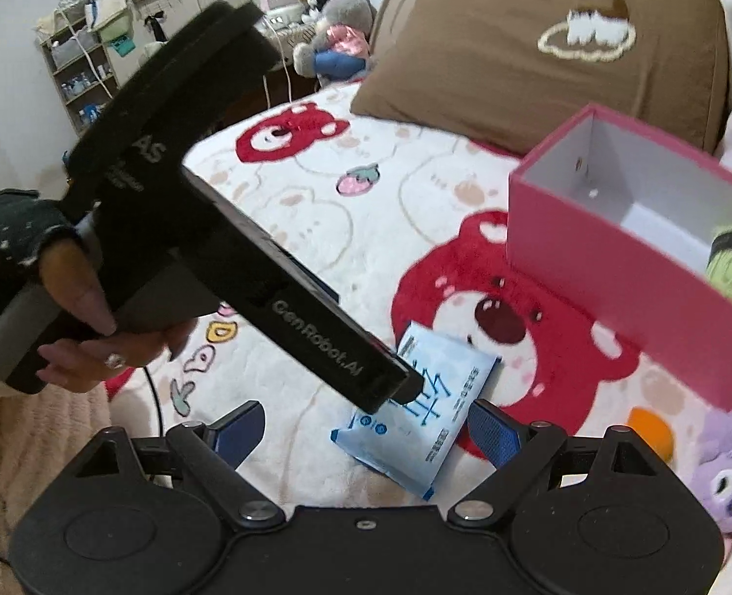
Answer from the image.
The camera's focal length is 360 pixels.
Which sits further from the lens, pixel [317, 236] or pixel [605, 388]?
Pixel [317, 236].

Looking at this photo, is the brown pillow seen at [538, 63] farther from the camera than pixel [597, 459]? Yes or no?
Yes.

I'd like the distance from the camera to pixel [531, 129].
42.0cm.

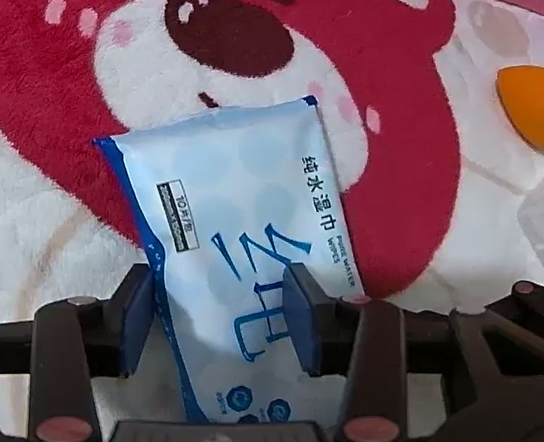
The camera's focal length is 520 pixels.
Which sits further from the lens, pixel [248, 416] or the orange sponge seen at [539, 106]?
The orange sponge seen at [539, 106].

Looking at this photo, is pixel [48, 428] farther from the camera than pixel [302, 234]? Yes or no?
No.

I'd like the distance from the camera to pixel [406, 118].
22.6cm.

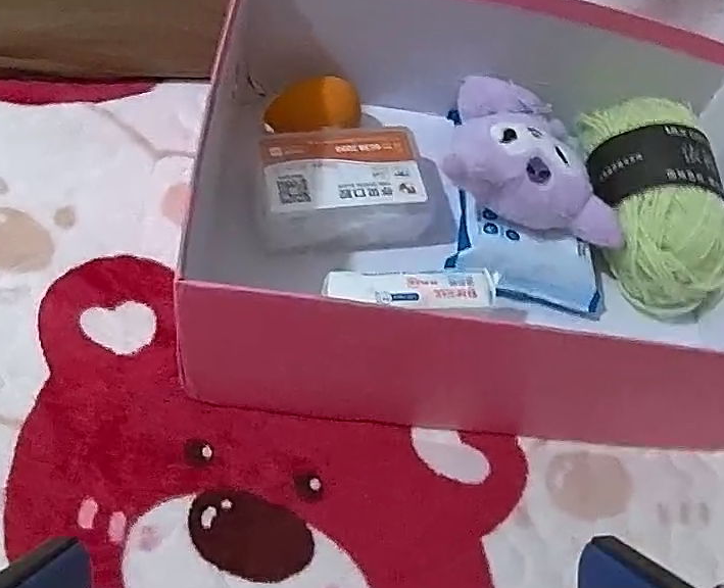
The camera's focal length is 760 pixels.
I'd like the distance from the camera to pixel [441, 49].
40.9cm.

